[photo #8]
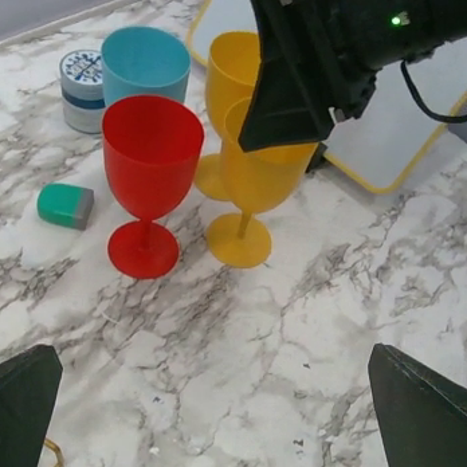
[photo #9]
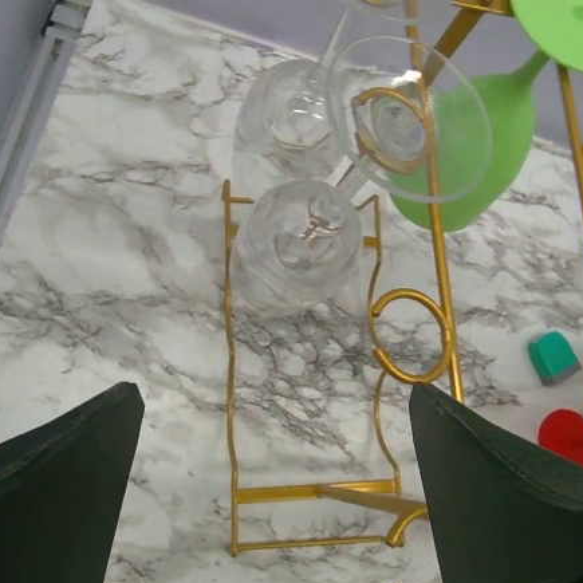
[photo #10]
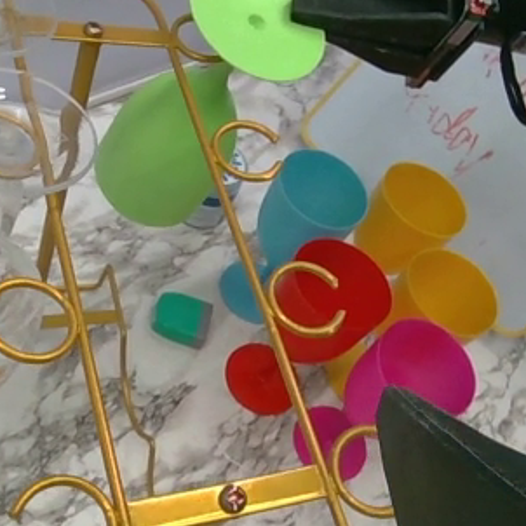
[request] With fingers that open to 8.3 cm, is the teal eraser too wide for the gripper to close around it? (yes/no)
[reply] No
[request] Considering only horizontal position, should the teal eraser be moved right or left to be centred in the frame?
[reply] Right
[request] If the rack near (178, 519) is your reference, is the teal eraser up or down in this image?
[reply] Up
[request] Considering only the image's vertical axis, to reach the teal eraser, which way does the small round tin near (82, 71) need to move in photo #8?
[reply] Down
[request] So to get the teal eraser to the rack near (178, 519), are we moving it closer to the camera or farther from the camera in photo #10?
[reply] Closer
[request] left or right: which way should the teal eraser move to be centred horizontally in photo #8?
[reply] Right
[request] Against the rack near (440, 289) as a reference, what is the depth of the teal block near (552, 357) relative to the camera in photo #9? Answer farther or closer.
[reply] Farther
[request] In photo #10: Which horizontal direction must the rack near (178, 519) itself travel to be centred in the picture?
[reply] Right
